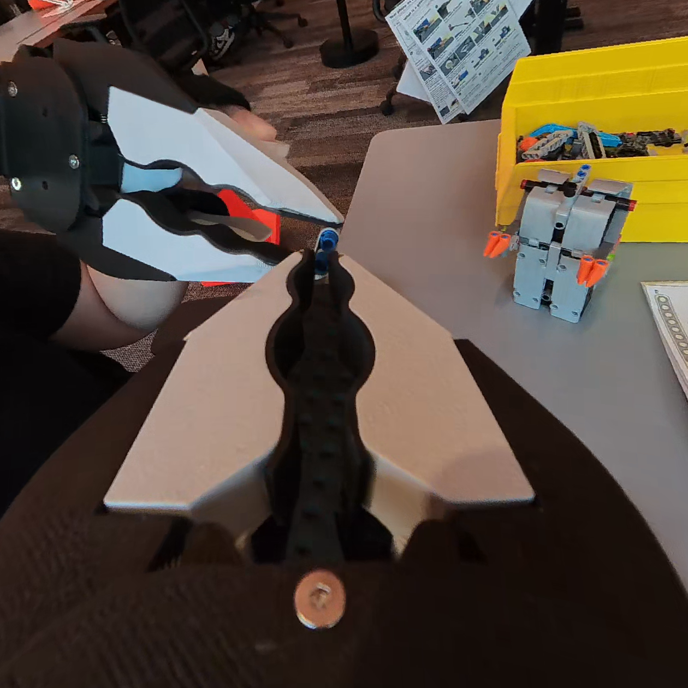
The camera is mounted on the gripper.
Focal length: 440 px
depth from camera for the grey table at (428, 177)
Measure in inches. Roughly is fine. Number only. 22
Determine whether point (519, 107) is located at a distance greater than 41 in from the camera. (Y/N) N
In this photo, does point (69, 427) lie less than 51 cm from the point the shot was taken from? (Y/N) Y
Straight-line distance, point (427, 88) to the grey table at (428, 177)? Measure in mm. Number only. 1082
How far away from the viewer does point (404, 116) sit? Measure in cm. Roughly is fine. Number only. 200
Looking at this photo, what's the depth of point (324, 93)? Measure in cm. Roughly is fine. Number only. 234
